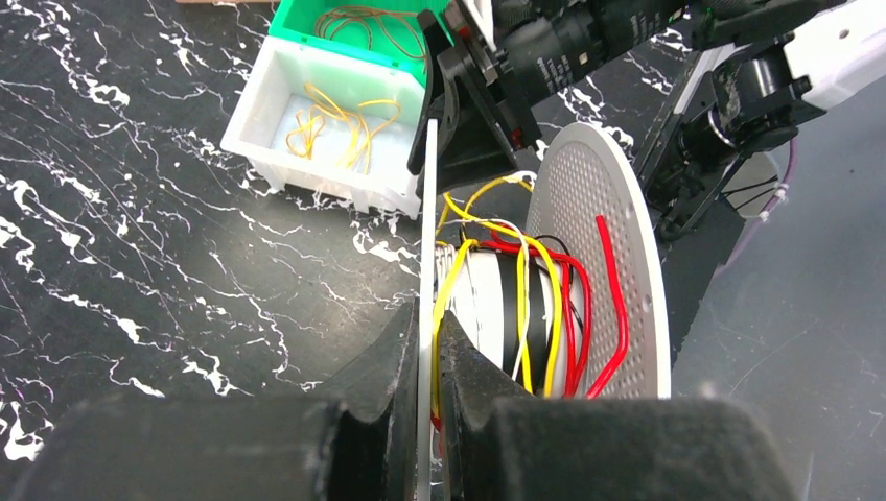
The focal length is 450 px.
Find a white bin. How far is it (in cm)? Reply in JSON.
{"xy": [355, 82], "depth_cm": 44.3}
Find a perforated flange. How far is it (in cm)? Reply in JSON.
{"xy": [585, 185], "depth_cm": 17.0}
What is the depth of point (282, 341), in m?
0.43
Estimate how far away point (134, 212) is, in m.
0.45
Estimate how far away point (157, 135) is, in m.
0.47
